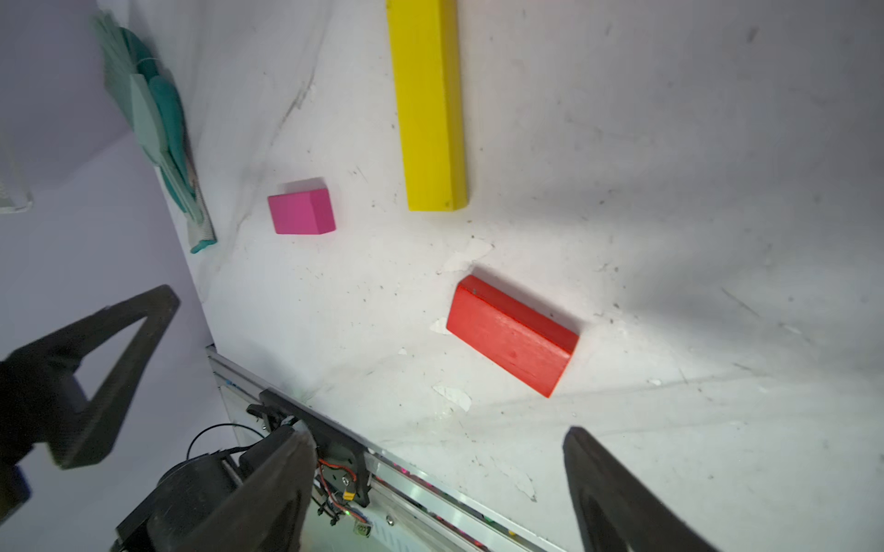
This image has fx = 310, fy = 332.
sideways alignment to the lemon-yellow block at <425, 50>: Left: 0.6 centimeters.
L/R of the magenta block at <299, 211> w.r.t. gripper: Left.
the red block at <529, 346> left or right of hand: Right.
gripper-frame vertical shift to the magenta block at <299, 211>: Up: 2.4 centimeters.
